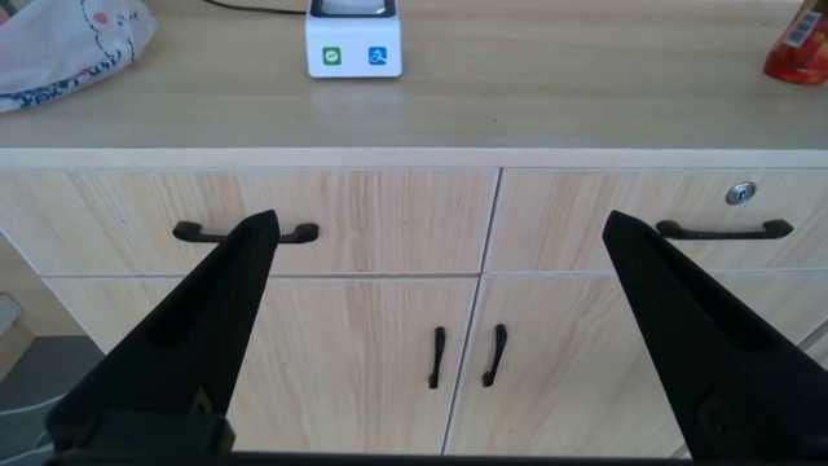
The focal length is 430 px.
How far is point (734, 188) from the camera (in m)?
0.378
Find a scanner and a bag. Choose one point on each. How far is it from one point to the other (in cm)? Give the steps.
Scanner: pixel (353, 39), depth: about 40.4 cm
Bag: pixel (65, 52), depth: about 38.3 cm
Offset in the image plane: about 26.2 cm
Depth offset = 40.4 - 38.3 = 2.1 cm
Straight-line distance = sqrt(offset in the image plane^2 + depth offset^2) = sqrt(26.2^2 + 2.1^2) = 26.3 cm
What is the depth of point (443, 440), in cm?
72.0
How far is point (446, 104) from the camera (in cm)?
39.5
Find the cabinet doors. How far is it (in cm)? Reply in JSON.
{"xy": [388, 337], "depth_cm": 50.5}
